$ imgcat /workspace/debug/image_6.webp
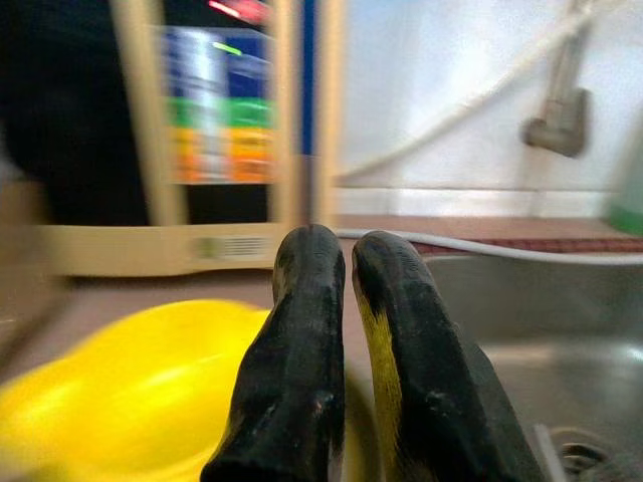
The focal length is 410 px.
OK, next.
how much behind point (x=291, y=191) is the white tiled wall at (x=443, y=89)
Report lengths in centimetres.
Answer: Along the depth axis, the white tiled wall at (x=443, y=89) lies beyond point (x=291, y=191) by 14 centimetres.
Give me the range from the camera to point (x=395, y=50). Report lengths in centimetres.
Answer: Along the camera's viewing axis, point (x=395, y=50) is 42 centimetres out.
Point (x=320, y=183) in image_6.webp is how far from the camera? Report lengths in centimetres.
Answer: Point (x=320, y=183) in image_6.webp sits 30 centimetres from the camera.
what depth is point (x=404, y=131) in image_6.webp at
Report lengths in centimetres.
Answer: The camera depth at point (x=404, y=131) in image_6.webp is 45 centimetres.
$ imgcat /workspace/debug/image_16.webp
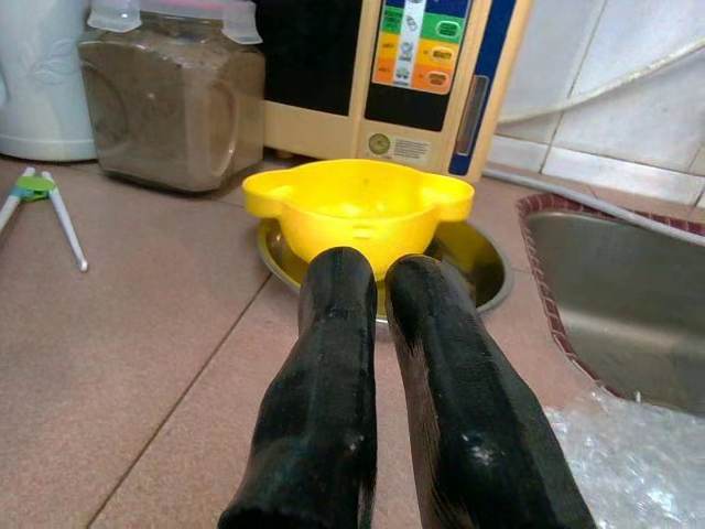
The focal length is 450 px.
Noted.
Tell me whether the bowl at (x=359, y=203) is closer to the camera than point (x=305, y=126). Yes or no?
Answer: Yes.
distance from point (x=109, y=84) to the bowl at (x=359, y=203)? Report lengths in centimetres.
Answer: Measured in 3D, the distance from point (x=109, y=84) to the bowl at (x=359, y=203) is 19 centimetres.
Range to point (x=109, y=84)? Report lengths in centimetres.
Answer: Seen from the camera, point (x=109, y=84) lies at a depth of 31 centimetres.
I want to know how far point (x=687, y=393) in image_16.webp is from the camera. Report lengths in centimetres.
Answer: The distance from the camera to point (x=687, y=393) in image_16.webp is 48 centimetres.
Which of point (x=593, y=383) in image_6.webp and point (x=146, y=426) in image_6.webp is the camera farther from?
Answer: Between point (x=146, y=426) in image_6.webp and point (x=593, y=383) in image_6.webp, the one that lies farther from the camera is point (x=593, y=383) in image_6.webp.
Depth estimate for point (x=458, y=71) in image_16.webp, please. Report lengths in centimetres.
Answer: The distance between the lens and point (x=458, y=71) in image_16.webp is 36 centimetres.
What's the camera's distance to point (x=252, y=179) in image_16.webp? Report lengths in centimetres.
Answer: The camera is separated from point (x=252, y=179) in image_16.webp by 28 centimetres.
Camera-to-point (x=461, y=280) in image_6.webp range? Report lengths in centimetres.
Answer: Point (x=461, y=280) in image_6.webp has a depth from the camera of 44 centimetres.
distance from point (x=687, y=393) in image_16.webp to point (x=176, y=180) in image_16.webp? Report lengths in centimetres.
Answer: The distance separating point (x=687, y=393) in image_16.webp and point (x=176, y=180) in image_16.webp is roughly 55 centimetres.
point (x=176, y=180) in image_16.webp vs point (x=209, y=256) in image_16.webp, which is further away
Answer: When point (x=176, y=180) in image_16.webp and point (x=209, y=256) in image_16.webp are compared by camera distance, the farther is point (x=176, y=180) in image_16.webp.
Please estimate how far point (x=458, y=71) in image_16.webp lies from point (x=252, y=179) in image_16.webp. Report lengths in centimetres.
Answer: A straight line from point (x=458, y=71) in image_16.webp to point (x=252, y=179) in image_16.webp would be 20 centimetres long.
